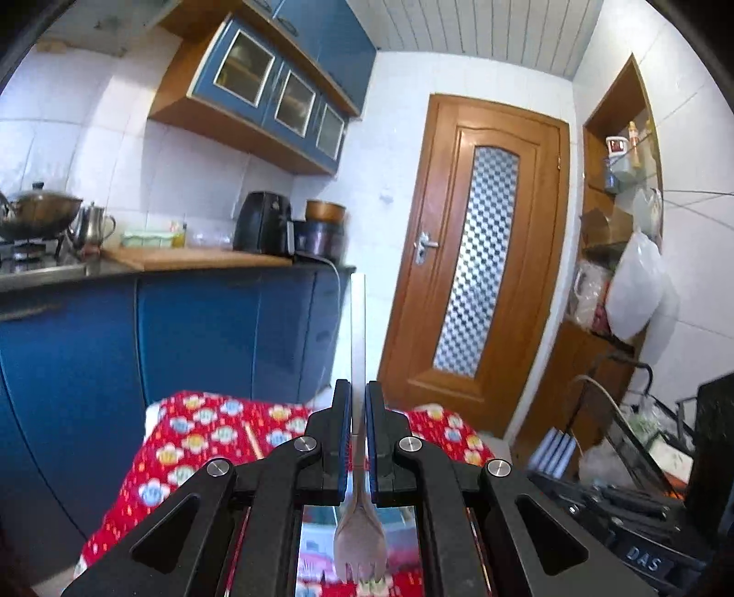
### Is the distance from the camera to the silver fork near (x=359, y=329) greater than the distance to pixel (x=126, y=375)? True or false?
False.

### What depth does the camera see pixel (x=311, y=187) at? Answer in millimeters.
1656 mm from the camera.

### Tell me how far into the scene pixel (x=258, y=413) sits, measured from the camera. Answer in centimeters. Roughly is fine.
Roughly 46 cm from the viewpoint.

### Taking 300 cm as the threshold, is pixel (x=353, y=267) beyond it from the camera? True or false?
False.

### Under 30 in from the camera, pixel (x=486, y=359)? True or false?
False.

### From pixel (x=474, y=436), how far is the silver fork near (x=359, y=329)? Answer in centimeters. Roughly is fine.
Around 49 cm, point to point.

